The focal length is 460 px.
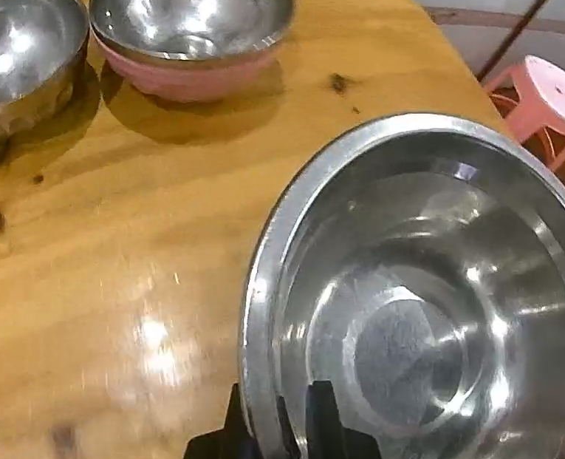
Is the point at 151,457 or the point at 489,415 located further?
the point at 151,457

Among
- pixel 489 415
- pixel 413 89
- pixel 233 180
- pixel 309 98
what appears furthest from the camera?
pixel 413 89

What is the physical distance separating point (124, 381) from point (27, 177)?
0.135m

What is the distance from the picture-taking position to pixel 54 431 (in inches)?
7.41

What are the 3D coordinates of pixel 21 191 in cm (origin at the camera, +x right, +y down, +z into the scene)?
(-15.3, -2.7, 23.7)

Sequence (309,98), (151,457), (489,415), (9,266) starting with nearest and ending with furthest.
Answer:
(489,415)
(151,457)
(9,266)
(309,98)

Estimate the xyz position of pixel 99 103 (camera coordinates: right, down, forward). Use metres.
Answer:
(-0.118, -0.085, 0.273)

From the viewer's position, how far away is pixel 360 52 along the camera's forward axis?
0.343 meters

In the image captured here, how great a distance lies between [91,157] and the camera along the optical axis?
0.838 ft

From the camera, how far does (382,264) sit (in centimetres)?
16.7

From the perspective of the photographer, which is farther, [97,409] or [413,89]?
[413,89]

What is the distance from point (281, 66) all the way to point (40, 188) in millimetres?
185

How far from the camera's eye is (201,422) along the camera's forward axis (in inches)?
8.15

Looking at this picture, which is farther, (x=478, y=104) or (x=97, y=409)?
(x=478, y=104)

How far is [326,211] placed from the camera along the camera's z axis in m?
0.140

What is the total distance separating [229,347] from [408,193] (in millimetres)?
123

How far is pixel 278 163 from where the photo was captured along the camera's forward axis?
27.9 centimetres

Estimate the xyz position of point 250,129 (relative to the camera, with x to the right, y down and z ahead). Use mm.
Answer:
(-20, -64, 286)

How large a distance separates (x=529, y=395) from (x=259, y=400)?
124 millimetres

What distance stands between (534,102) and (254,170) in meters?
1.040

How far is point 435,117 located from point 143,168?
0.175 metres

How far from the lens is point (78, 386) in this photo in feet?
0.659

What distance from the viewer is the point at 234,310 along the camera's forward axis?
23.5 centimetres
